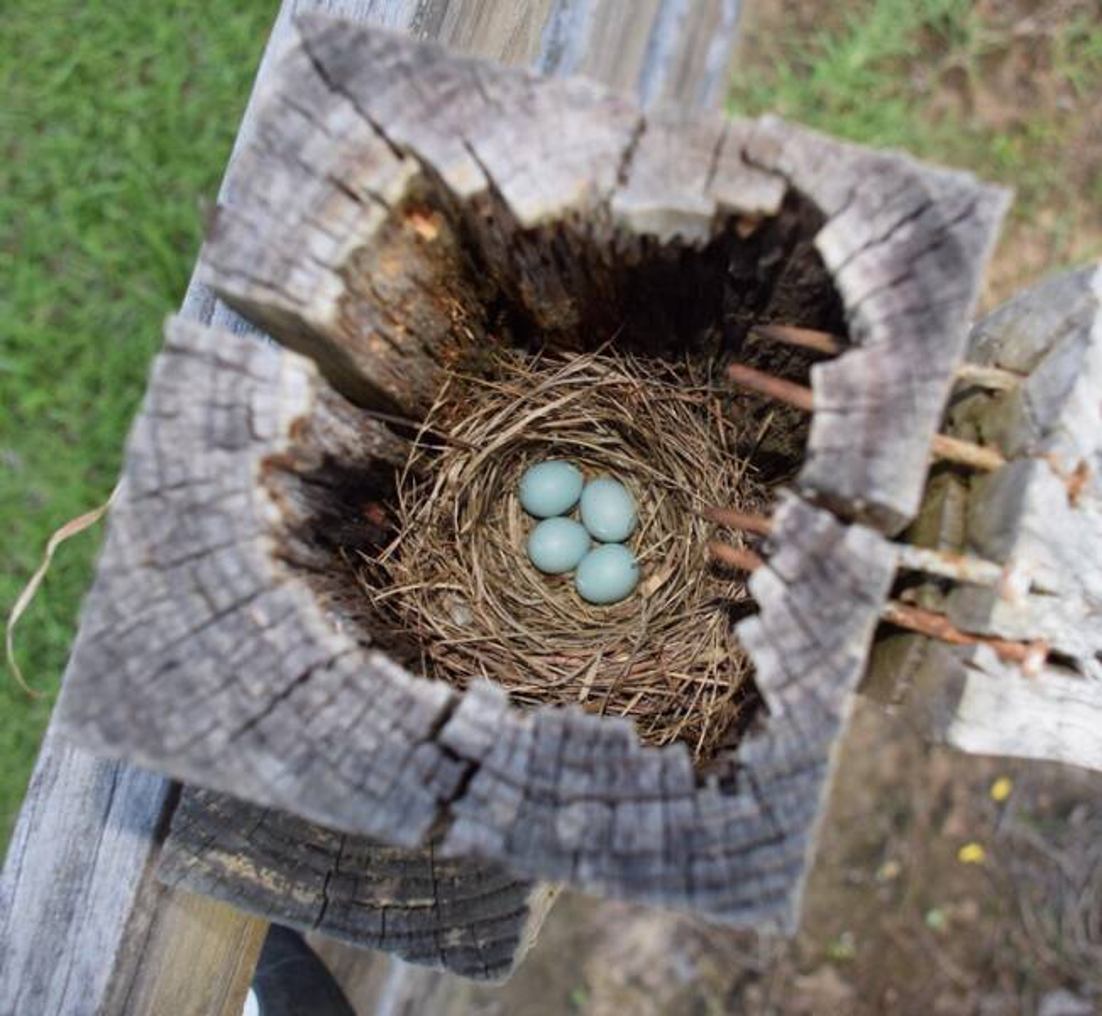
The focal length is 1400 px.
[INFO] proximity winner the spot at column 588, row 356 vs the spot at column 336, row 801: spot at column 336, row 801
[INFO] camera depth of the pale blue egg seen at column 606, row 574 (cm): 41.7
[INFO] depth reading for the spot at column 960, row 622 (cm): 29.5
[INFO] the spot at column 158, row 727 depth from viewpoint (cm): 26.9
[INFO] line length the spot at column 960, row 622 to the pale blue egg seen at column 606, row 574 (cm): 14.0
